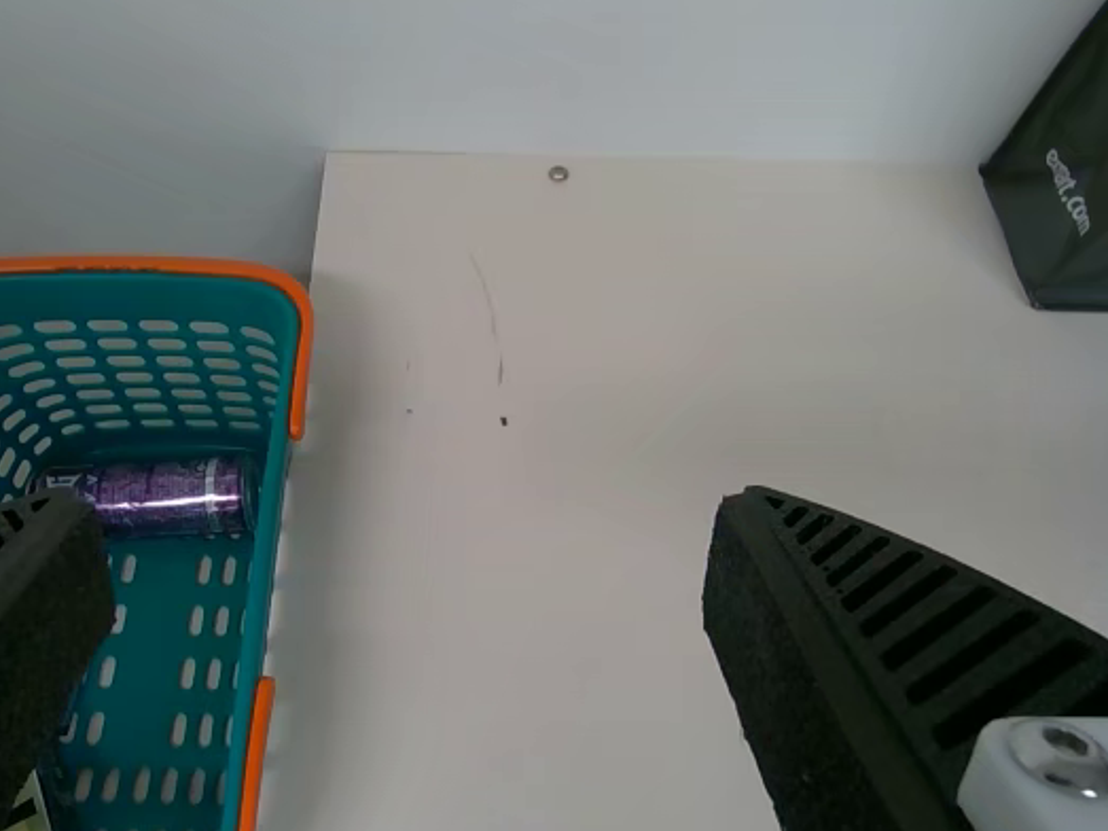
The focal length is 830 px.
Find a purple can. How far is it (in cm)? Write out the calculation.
Location: (200, 494)
Edges: (147, 464), (148, 534)
Size in pixels = √((148 − 147)² + (534 − 464)²) = 70 px
Real size ≈ 4.9 cm
Distance = focal length × real size / size in pixels = 830 × 4.9 / 70 = 58.1 cm
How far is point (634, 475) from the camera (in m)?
0.487
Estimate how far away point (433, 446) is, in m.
0.495
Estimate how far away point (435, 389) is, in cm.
51.4
